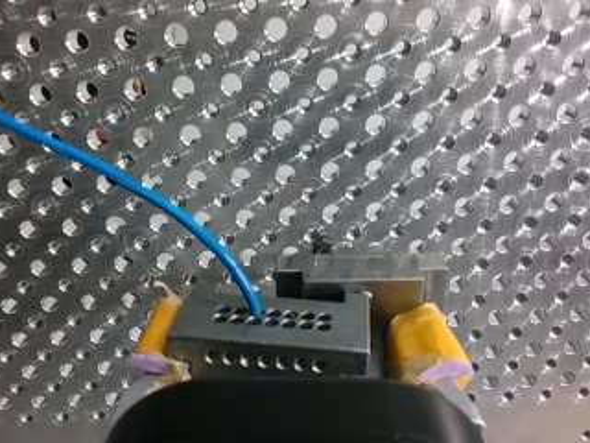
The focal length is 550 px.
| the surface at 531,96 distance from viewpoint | 9 inches |
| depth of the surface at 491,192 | 10 inches |
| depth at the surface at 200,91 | 9 inches |
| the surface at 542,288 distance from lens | 11 inches |
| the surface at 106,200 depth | 10 inches |
